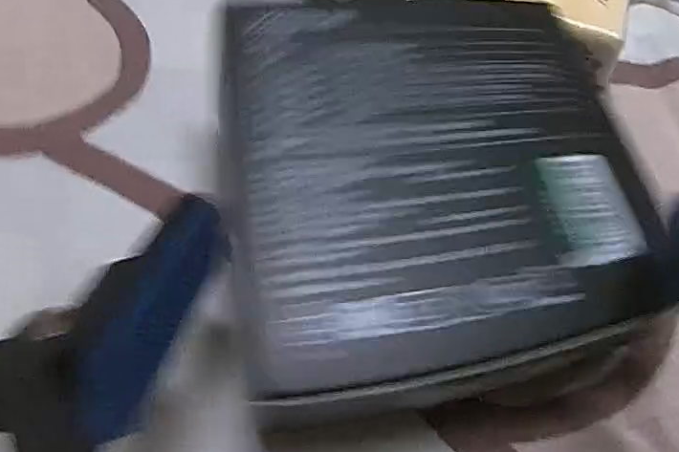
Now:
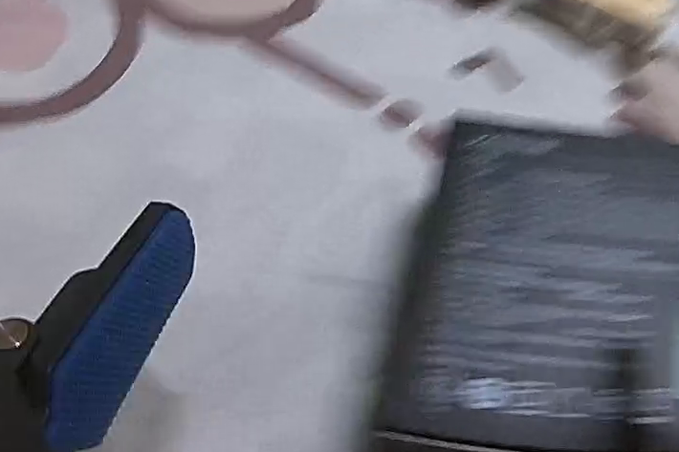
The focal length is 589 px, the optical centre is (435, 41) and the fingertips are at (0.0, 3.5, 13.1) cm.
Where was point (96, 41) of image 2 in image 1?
out of view
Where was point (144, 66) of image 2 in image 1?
out of view
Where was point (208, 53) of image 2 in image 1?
[6, 174]
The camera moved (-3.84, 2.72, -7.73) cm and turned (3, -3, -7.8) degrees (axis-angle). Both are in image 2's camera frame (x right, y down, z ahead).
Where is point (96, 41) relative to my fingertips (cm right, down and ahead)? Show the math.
In image 1: out of view, so can't triangulate
Estimated depth ~ 20.5 cm
Right of the camera ~ -13.4 cm
Down from the camera ~ 0.0 cm
From the fingertips = (right, down, depth) - fingertips = (-13.4, 0.0, 20.5) - (0.0, 3.5, 13.1) = (-13.4, -3.5, 7.4) cm
Between the fingers? no
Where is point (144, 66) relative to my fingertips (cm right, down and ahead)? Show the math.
In image 1: out of view, so can't triangulate
Estimated depth ~ 20.6 cm
Right of the camera ~ -11.1 cm
Down from the camera ~ 1.0 cm
From the fingertips = (right, down, depth) - fingertips = (-11.1, 1.0, 20.6) - (0.0, 3.5, 13.1) = (-11.1, -2.5, 7.5) cm
Between the fingers? no
